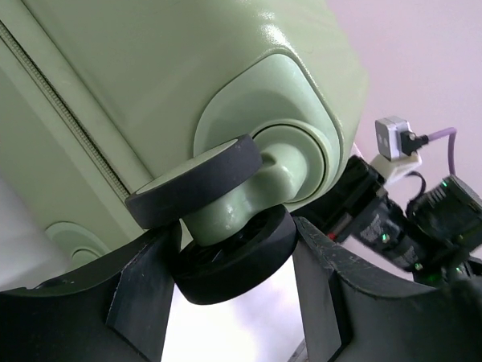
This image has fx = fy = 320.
> Of the caster wheel seen at 229,225 and the surface at 275,58, which has the smaller depth?
the caster wheel seen at 229,225
> Please compare the surface at 296,315 and the surface at 405,283 and say which is nearer to the camera.
the surface at 405,283
> What's the depth to the surface at 227,101?
170mm
